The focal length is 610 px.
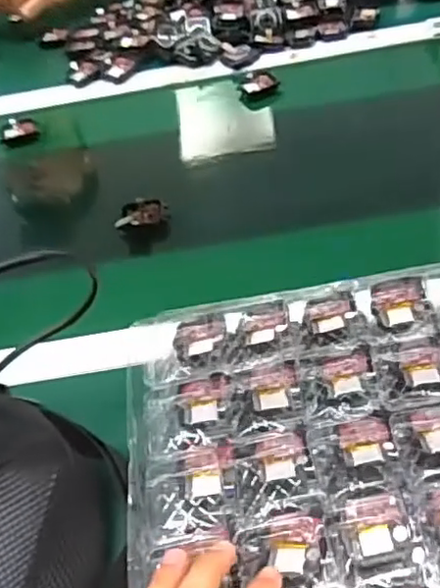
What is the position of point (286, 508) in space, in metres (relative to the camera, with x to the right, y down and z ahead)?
(0.037, 0.122, 0.329)

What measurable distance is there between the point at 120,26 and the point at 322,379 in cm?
69.4

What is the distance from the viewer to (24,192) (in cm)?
140.6

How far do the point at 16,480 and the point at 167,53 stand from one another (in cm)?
64.5

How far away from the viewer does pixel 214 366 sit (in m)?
0.42

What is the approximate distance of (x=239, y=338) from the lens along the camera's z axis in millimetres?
439

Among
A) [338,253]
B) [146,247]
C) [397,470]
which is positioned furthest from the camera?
[338,253]

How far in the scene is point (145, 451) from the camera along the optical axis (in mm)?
378

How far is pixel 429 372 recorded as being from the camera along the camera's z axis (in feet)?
1.26

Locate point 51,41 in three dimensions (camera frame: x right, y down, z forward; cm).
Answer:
(-22.9, -34.0, 98.2)

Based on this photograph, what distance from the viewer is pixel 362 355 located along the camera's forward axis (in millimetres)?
400

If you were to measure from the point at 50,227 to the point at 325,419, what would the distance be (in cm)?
115.8

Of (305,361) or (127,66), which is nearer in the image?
(305,361)

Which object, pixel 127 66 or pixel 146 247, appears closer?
pixel 146 247

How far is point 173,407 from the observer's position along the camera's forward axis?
0.40m

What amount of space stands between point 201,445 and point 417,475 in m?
0.14

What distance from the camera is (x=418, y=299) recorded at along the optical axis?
1.396 ft

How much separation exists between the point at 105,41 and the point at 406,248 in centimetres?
49.9

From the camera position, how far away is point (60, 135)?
4.459ft

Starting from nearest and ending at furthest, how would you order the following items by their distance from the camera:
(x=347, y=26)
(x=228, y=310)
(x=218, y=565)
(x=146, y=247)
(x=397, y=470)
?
(x=218, y=565)
(x=397, y=470)
(x=228, y=310)
(x=146, y=247)
(x=347, y=26)

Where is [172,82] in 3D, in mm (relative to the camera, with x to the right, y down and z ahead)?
(-54, -257, 858)

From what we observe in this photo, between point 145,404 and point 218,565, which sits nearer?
point 218,565

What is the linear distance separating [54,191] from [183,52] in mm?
609
